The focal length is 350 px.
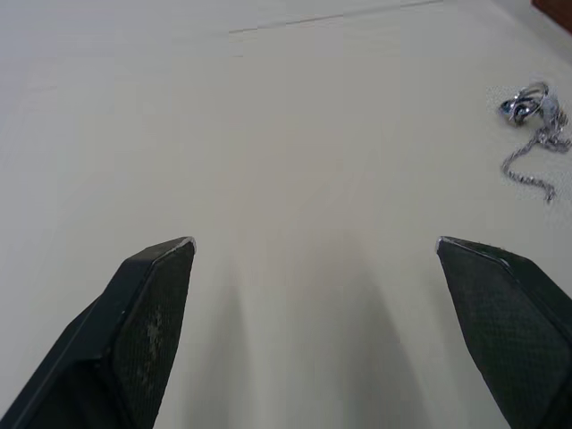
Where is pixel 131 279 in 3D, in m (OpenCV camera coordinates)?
(-0.030, 0.013, 0.069)

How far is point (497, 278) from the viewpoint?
0.073m

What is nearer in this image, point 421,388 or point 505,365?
point 505,365

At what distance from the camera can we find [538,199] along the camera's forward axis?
0.153 metres

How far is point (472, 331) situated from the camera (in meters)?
0.082

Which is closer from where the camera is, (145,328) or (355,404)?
(145,328)

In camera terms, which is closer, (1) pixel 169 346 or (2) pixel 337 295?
(1) pixel 169 346

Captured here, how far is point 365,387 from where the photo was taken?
0.365ft

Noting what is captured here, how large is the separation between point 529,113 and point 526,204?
0.184ft

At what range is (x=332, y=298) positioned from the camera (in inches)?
5.15

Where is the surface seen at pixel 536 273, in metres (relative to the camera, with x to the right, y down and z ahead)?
(0.050, 0.012, 0.069)

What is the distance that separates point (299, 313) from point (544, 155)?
143 mm

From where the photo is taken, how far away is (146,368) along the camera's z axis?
0.066m

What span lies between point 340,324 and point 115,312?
0.083 m

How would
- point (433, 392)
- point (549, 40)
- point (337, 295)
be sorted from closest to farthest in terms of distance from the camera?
point (433, 392) → point (337, 295) → point (549, 40)

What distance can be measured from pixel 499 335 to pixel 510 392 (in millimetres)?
11

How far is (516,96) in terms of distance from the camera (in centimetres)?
18.5

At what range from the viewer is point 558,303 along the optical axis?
0.062 m

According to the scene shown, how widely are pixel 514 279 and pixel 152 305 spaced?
0.235ft

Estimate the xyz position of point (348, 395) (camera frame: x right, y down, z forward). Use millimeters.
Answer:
(20, 57, 111)

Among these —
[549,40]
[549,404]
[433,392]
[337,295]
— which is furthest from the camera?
[549,40]

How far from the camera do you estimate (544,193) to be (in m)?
0.155

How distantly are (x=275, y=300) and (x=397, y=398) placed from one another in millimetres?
51
